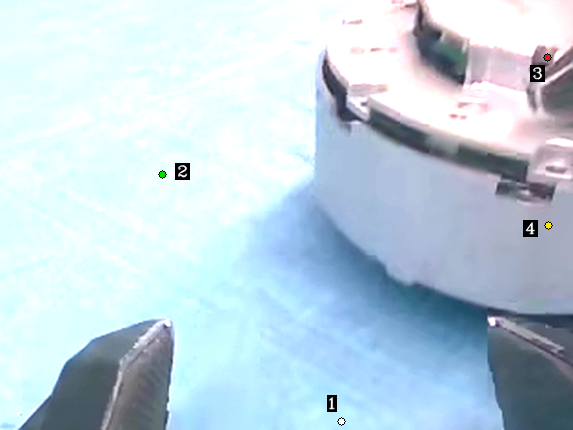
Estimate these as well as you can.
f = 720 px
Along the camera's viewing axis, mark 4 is 0.108 m out.
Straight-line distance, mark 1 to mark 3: 0.065 m.
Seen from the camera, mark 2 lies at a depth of 0.182 m.
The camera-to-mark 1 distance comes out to 0.113 m.
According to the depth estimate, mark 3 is 0.114 m from the camera.
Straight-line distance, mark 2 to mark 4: 0.103 m.
